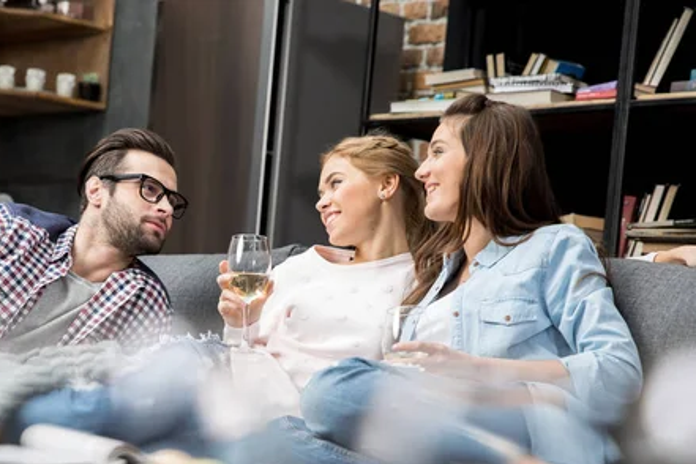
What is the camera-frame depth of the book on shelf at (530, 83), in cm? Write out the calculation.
Opposite edges: (489, 83), (581, 83)
Actual size parallel to the image plane ≈ 22.9 cm
Size in the image = 581 − 489 = 92 px
Focal length ≈ 1160 px
Distance = focal length × actual size ÷ size in the image = 1160 × 22.9 ÷ 92 = 288.7 cm
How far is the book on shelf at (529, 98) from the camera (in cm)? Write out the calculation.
Opposite edges: (493, 100), (570, 95)
Actual size parallel to the image plane ≈ 19.2 cm
Size in the image = √((570 − 493)² + (100 − 95)²) = 77 px
Distance = focal length × actual size ÷ size in the image = 1160 × 19.2 ÷ 77 = 289.2 cm
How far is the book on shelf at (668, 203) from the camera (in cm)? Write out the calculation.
Opposite edges: (674, 184), (660, 221)
Actual size parallel to the image plane ≈ 9.5 cm
Size in the image = √((674 − 660)² + (221 − 184)²) = 40 px
Distance = focal length × actual size ÷ size in the image = 1160 × 9.5 ÷ 40 = 275.5 cm
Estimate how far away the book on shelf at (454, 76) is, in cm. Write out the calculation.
Opposite edges: (424, 81), (484, 72)
Actual size parallel to the image plane ≈ 16.6 cm
Size in the image = √((484 − 424)² + (81 − 72)²) = 61 px
Distance = focal length × actual size ÷ size in the image = 1160 × 16.6 ÷ 61 = 315.7 cm
